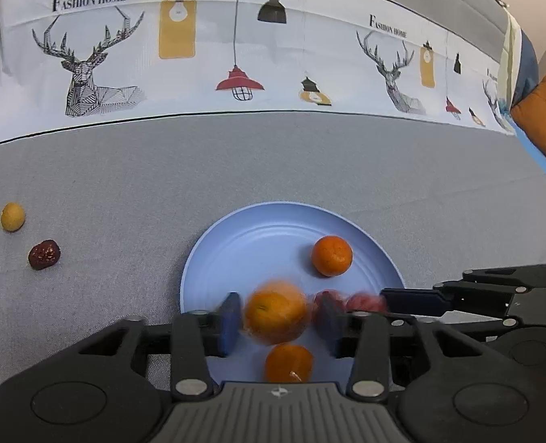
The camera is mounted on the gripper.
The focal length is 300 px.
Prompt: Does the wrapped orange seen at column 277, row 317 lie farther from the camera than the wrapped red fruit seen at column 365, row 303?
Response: no

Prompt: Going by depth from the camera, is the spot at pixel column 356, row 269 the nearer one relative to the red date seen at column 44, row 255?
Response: no

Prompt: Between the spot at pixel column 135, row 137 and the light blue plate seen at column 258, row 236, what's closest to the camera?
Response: the light blue plate seen at column 258, row 236

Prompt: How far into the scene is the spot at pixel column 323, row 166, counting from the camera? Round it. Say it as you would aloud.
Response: thirty-nine centimetres

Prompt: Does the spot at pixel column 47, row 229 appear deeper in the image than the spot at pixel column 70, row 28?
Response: no

